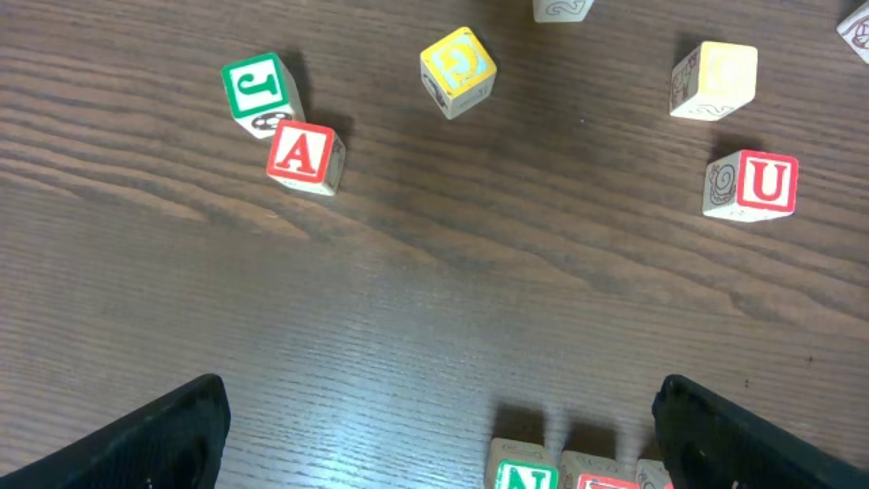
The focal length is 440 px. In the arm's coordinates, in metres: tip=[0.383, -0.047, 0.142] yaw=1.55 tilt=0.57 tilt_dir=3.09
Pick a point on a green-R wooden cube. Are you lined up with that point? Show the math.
Green-R wooden cube: at (261, 88)
Spot straight below the gripper: (429, 335)
Error right in the picture ≈ -0.089 m
Error up in the picture ≈ 0.127 m
Picture right, in the arm's axes = (cos(yaw), sin(yaw)) = (cos(1.55), sin(1.55)) = (0.021, 1.000)
Picture up, in the arm's axes = (-sin(yaw), cos(yaw)) = (-1.000, 0.021)
Move = error right × picture right + error up × picture up = -0.089 × (0.021, 1.000) + 0.127 × (-1.000, 0.021) = (-0.129, -0.086) m
New position = tip + move = (0.383, -0.047) + (-0.129, -0.086) = (0.254, -0.133) m
Distance to move = √((-0.129)² + (-0.086)²) = 0.155 m
Lined up (within 0.02 m)? 0.155 ≥ 0.02, so no
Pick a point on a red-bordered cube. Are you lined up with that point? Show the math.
Red-bordered cube: at (306, 158)
Spot straight below the gripper: (429, 335)
Error right in the picture ≈ -0.064 m
Error up in the picture ≈ 0.091 m
Picture right, in the arm's axes = (cos(yaw), sin(yaw)) = (cos(1.55), sin(1.55)) = (0.021, 1.000)
Picture up, in the arm's axes = (-sin(yaw), cos(yaw)) = (-1.000, 0.021)
Move = error right × picture right + error up × picture up = -0.064 × (0.021, 1.000) + 0.091 × (-1.000, 0.021) = (-0.092, -0.062) m
New position = tip + move = (0.383, -0.047) + (-0.092, -0.062) = (0.291, -0.109) m
Distance to move = √((-0.092)² + (-0.062)²) = 0.111 m
Lined up (within 0.02 m)? 0.111 ≥ 0.02, so no
